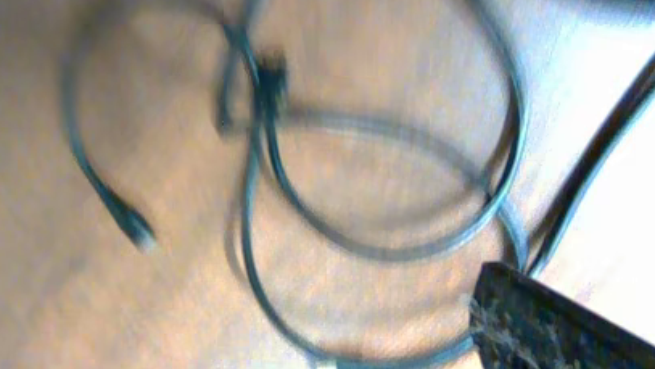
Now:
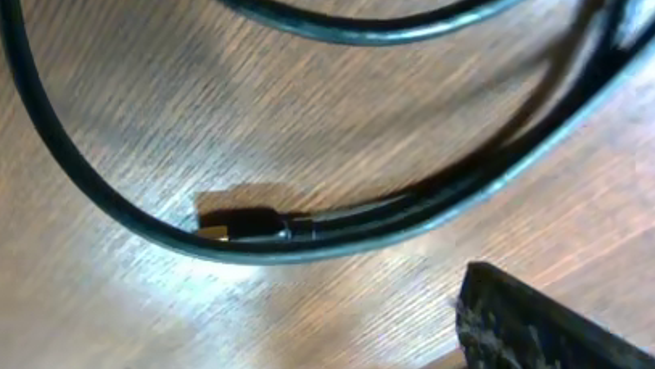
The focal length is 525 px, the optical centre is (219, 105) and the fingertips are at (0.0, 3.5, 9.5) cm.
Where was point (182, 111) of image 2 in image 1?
[313, 292]
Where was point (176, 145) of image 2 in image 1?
[310, 310]
